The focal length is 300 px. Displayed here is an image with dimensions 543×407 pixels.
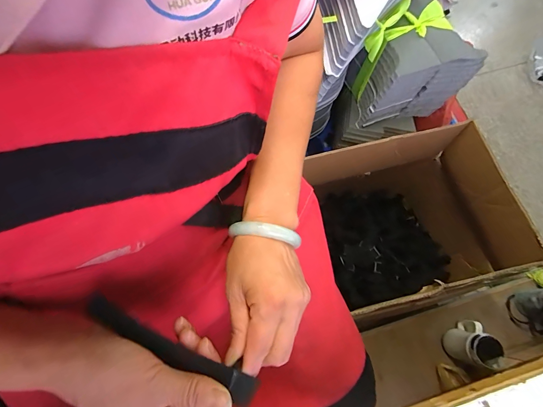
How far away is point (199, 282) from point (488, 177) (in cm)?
68.7

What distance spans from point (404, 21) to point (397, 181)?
501 millimetres

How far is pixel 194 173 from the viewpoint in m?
0.215

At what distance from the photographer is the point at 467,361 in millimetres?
779

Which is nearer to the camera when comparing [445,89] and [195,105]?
[195,105]

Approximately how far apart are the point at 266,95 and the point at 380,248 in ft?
2.487

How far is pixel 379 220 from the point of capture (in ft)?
3.001

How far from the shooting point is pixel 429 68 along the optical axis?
2.203 feet

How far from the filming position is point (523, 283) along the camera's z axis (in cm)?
90.7

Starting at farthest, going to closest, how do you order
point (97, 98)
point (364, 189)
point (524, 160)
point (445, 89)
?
point (524, 160) > point (364, 189) > point (445, 89) > point (97, 98)

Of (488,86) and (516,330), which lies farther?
(488,86)

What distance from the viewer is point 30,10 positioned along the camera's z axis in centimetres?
11.9

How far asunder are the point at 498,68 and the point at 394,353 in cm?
134.0

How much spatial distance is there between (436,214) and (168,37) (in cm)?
97.0

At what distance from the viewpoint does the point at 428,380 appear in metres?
0.783

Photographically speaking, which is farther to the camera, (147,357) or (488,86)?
(488,86)

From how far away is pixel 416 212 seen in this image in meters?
1.025

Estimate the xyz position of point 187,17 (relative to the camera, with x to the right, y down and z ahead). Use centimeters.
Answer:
(-4.5, -10.0, 15.8)

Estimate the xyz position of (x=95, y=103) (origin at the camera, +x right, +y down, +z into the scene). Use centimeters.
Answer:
(-9.4, -5.3, 15.8)

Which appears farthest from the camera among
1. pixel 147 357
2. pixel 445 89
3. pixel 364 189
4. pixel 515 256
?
pixel 364 189

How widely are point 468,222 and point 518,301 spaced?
0.301 m

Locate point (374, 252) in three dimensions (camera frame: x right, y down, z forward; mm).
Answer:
(304, 146, 873)

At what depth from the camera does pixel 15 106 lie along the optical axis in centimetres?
13.8
